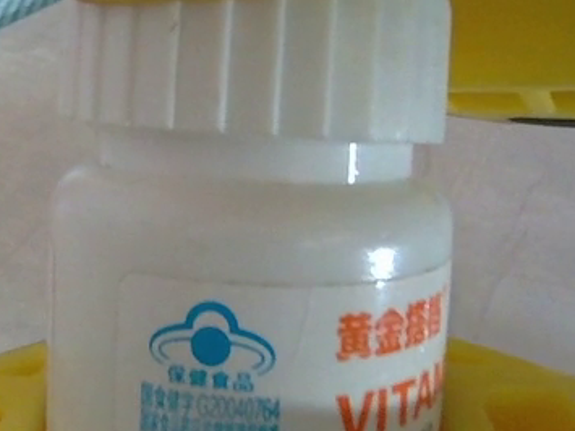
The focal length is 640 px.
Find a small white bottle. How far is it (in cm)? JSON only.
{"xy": [255, 302], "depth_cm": 5.1}
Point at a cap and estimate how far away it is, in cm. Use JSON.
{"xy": [255, 67], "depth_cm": 5.1}
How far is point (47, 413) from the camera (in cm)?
6.3
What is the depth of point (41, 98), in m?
0.378
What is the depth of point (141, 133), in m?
0.056
